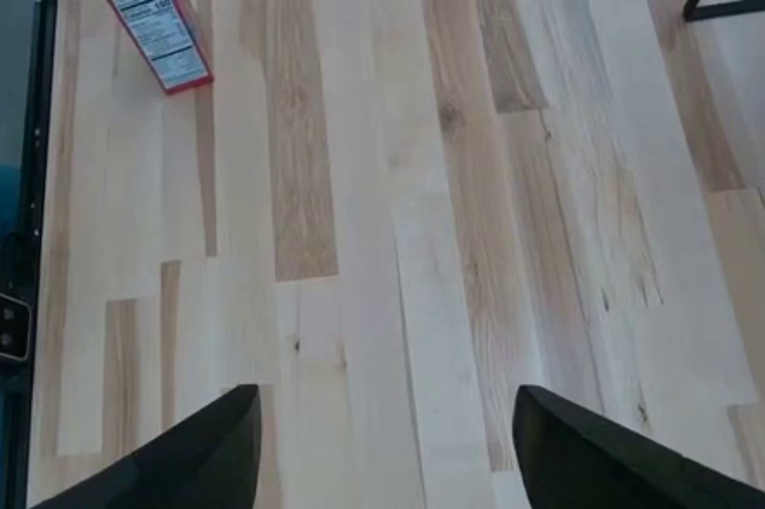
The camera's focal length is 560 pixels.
> what correction lines the end effector up with the box @ (172, 35)? horizontal and vertical
[1] left: 13.3 cm and up: 10.4 cm [2] right: 13.3 cm and up: 10.4 cm [3] right: 13.3 cm and down: 10.4 cm [4] left: 13.3 cm and down: 10.4 cm
[1]
